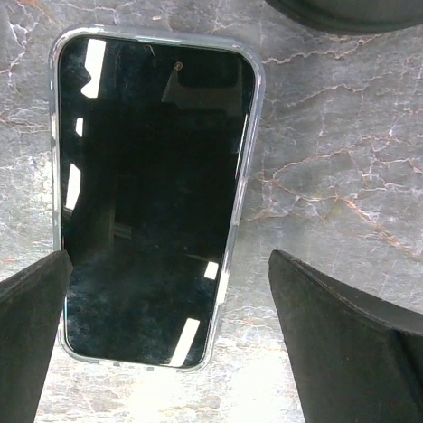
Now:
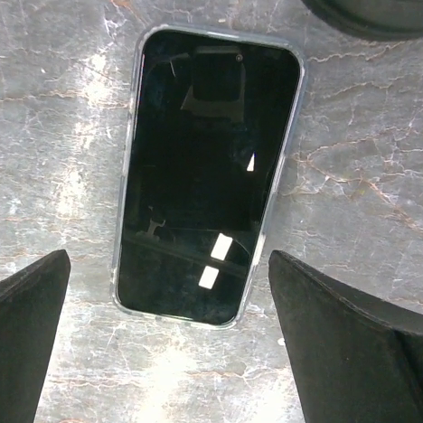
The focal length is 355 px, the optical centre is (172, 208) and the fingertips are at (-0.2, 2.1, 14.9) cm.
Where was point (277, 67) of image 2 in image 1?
[227, 74]
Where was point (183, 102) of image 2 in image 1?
[115, 122]
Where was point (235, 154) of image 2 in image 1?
[186, 177]
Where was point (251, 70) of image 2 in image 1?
[195, 79]
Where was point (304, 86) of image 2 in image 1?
[262, 94]
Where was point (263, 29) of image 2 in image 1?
[208, 26]
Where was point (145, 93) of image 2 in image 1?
[67, 113]
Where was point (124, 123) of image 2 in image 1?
[51, 149]
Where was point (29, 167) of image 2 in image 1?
out of view
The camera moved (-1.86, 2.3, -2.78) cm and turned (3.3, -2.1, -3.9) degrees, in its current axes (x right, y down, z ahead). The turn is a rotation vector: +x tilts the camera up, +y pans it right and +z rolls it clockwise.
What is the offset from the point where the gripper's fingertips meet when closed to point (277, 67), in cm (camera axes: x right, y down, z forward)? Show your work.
Match in image 1: (227, 74)
Lens distortion: small
Corrected for the turn = (227, 74) rotated by (-3.3, 2.1, 3.9) degrees = (247, 100)
Parallax in y = 100 - 67 = 33 px
Pixels from centre = 100 - 208 = -108 px
Depth = (focal length * move down - pixels from centre * move ahead) / parallax = (355 * 2.3 - (-108) * (-2.78)) / 33 = (816.5 - 300.24) / 33 = 516.26 / 33 = 15.6 cm
Right of the camera = (x - centre x) * depth / focal length = (277 - 172) * 15.6 / 355 = 4.6 cm
Down from the camera = (y - centre y) * depth / focal length = (67 - 208) * 15.6 / 355 = -6.2 cm
From the fingertips = (right, down, depth) - fingertips = (4.6, -6.2, 15.6) - (-0.2, 2.1, 14.9) = (4.8, -8.3, 0.7) cm
Is that point where the fingertips would close? no
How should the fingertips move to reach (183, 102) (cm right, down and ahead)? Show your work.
Match in image 1: (115, 122)
Lens distortion: small
Corrected for the turn = (115, 122) rotated by (-3.3, 2.1, 3.9) degrees = (134, 141)
Parallax in x = 134 - 183 = -49 px
Pixels from centre = 134 - 172 = -38 px
Depth = (focal length * move right - pixels from centre * move ahead) / parallax = (355 * (-1.86) - (-38) * (-2.78)) / (-49) = (-660.3 - 105.64) / (-49) = -765.94 / (-49) = 15.6 cm
Right of the camera = (x - centre x) * depth / focal length = (183 - 172) * 15.6 / 355 = 0.5 cm
Down from the camera = (y - centre y) * depth / focal length = (102 - 208) * 15.6 / 355 = -4.7 cm
From the fingertips = (right, down, depth) - fingertips = (0.5, -4.7, 15.6) - (-0.2, 2.1, 14.9) = (0.7, -6.8, 0.7) cm
Is that point where the fingertips would close? no
